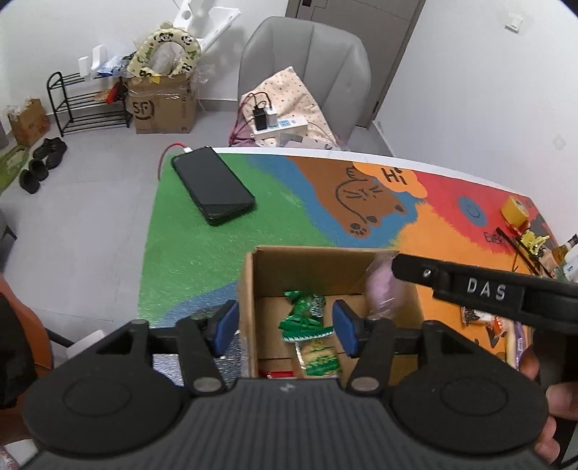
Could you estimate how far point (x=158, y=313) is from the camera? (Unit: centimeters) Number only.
27.6
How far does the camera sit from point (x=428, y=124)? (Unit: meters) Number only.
1.362
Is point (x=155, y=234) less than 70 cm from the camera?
yes
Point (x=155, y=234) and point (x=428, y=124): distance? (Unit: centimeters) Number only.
163.0
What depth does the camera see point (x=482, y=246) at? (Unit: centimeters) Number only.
45.8
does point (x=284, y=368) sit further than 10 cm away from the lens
yes
